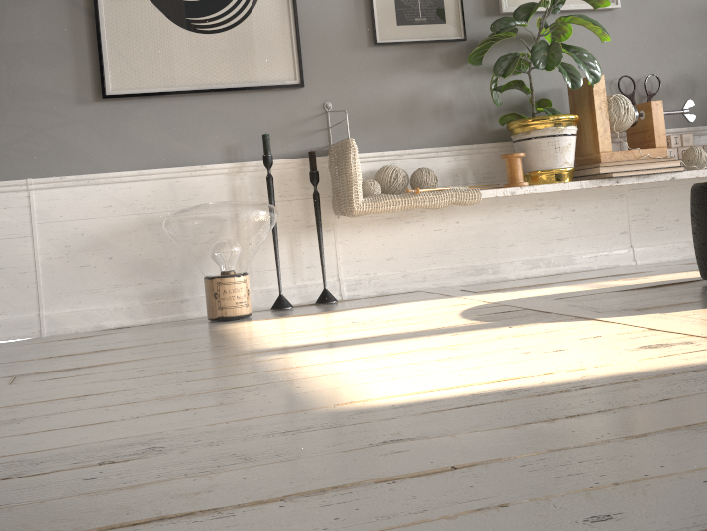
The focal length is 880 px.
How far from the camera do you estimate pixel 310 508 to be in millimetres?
1056

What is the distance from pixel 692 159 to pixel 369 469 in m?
3.08

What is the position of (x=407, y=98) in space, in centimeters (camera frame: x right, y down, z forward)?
(23, -71, 370)

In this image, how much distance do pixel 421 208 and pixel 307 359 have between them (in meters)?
1.38

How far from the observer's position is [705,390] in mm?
1460

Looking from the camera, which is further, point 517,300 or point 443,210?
point 443,210

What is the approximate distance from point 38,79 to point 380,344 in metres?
1.87

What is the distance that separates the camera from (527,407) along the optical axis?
4.79 ft

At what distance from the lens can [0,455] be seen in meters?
1.46

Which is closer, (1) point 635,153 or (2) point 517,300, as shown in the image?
(2) point 517,300

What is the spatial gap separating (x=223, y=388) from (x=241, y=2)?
2.09m

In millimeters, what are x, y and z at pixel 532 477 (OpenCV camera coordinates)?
(215, 255, 1092)

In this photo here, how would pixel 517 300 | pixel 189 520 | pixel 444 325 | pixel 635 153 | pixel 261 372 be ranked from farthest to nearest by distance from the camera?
1. pixel 635 153
2. pixel 517 300
3. pixel 444 325
4. pixel 261 372
5. pixel 189 520

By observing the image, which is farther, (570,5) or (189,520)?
(570,5)

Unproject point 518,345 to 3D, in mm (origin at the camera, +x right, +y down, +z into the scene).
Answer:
(383, 184, 2080)

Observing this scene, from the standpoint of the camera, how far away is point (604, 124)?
367cm

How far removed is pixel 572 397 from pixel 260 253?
86.5 inches

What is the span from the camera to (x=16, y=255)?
329 centimetres

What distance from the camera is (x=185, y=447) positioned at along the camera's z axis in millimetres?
1402

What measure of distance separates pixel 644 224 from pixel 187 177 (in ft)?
6.77

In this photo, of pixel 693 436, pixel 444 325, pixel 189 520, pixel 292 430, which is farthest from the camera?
pixel 444 325

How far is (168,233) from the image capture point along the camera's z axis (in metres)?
3.15

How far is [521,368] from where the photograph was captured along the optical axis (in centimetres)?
179
